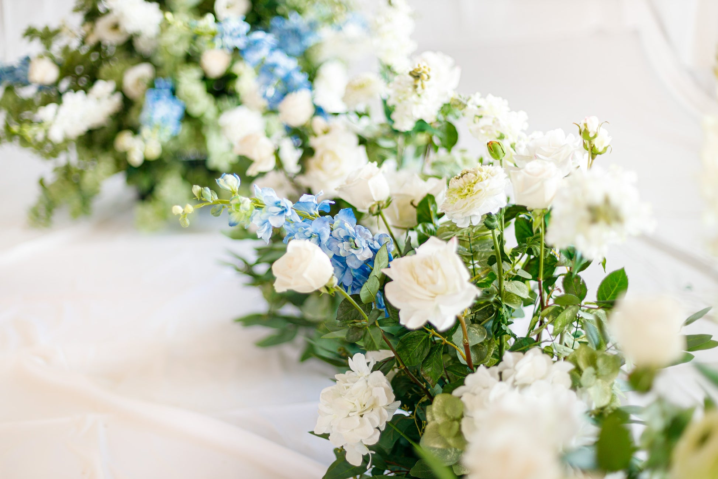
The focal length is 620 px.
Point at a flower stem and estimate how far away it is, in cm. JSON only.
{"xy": [466, 342], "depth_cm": 56.2}
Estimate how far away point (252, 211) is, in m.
0.591
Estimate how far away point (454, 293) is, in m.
0.485
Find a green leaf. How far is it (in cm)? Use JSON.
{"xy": [614, 443], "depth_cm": 41.0}
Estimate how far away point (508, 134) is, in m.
0.657
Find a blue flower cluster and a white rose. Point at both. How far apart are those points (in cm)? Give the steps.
Blue flower cluster: pixel (322, 233), depth: about 58.9 cm
White rose: pixel (430, 286), depth: about 49.0 cm
Offset across the image: about 9.9 cm
Depth offset = 58.9 - 49.0 = 9.9 cm
Straight-line distance = sqrt(offset across the image^2 + depth offset^2) = sqrt(9.9^2 + 9.9^2) = 14.0 cm
